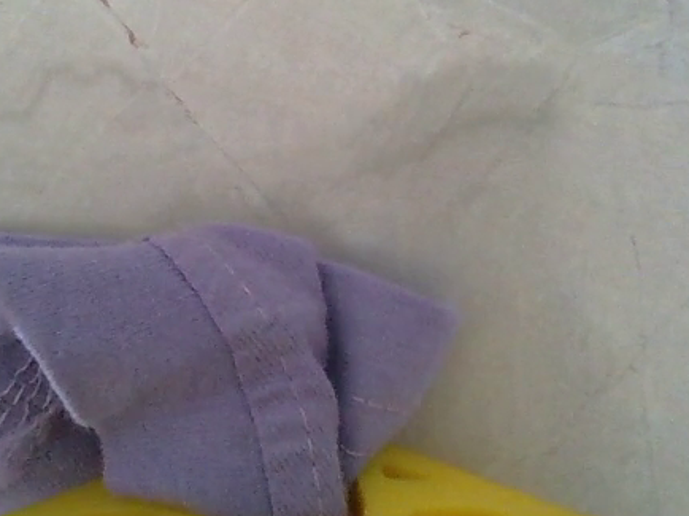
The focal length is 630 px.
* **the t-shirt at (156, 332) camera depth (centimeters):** 7.0
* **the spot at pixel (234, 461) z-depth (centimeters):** 7.1
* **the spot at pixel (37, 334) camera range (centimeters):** 6.7
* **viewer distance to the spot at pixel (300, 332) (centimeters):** 7.4
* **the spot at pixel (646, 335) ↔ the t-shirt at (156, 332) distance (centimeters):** 6.3
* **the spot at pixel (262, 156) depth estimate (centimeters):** 8.8
